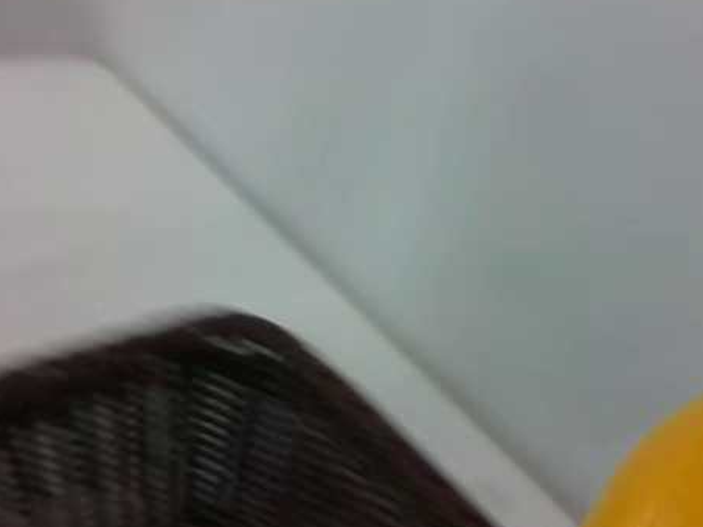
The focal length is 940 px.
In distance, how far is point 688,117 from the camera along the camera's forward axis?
0.406 metres

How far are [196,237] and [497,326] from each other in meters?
0.223

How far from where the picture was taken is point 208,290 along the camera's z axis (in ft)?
1.942

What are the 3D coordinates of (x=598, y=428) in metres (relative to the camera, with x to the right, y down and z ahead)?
(0.130, 0.087, 0.487)

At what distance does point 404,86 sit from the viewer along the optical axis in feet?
1.777

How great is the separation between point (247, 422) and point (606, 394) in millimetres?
190

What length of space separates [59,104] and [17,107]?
32mm

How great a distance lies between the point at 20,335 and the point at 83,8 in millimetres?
396

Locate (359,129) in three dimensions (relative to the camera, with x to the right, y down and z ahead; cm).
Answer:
(0.5, -8.3, 58.3)

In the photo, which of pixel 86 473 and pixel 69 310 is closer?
pixel 86 473

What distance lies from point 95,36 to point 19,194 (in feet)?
0.782

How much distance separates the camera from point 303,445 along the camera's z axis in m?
0.394

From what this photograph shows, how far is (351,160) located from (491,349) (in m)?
0.153

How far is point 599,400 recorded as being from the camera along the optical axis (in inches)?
18.98

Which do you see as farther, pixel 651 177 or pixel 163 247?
pixel 163 247

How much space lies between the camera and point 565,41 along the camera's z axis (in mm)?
446

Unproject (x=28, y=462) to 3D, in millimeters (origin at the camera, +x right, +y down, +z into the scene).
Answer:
(-121, 75, 363)

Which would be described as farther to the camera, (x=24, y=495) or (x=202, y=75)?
(x=202, y=75)

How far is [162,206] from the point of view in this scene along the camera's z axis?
659 millimetres

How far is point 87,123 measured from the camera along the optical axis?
73.2 centimetres

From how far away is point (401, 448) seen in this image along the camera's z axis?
35.7cm
